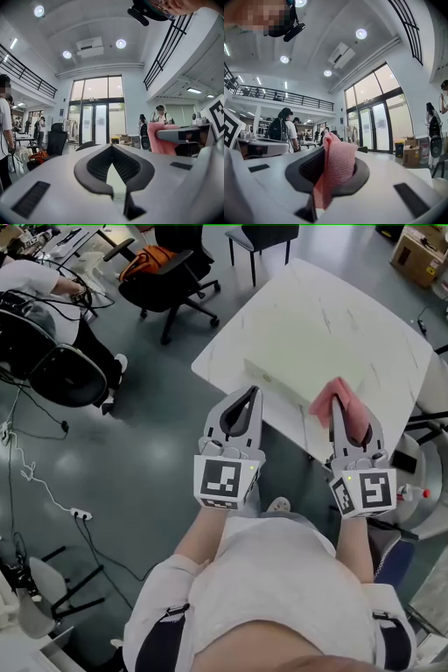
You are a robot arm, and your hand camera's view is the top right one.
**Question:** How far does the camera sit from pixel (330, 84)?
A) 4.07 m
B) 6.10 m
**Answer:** B

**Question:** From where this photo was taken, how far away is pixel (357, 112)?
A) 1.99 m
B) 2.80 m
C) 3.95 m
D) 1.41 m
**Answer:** C

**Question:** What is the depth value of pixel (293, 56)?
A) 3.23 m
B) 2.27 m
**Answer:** A

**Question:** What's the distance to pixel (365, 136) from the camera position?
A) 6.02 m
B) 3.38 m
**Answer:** B

